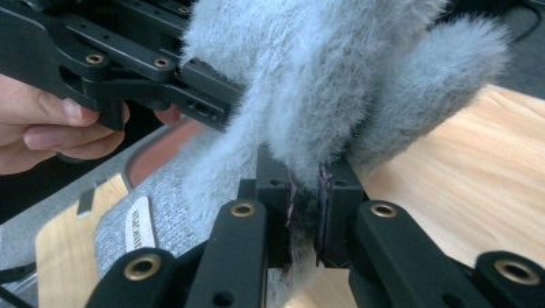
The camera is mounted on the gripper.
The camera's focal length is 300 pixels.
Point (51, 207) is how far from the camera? Point (51, 207) sits about 145.7 cm away.
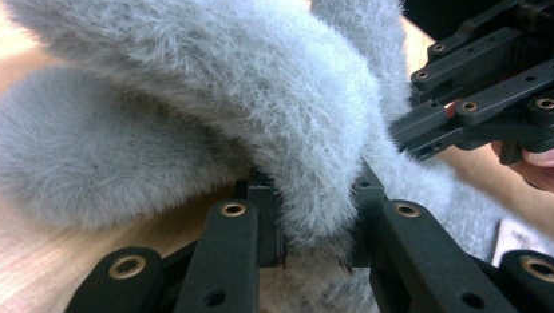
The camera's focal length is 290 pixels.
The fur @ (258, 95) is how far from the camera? The fur @ (258, 95) sits about 7.1 cm away.
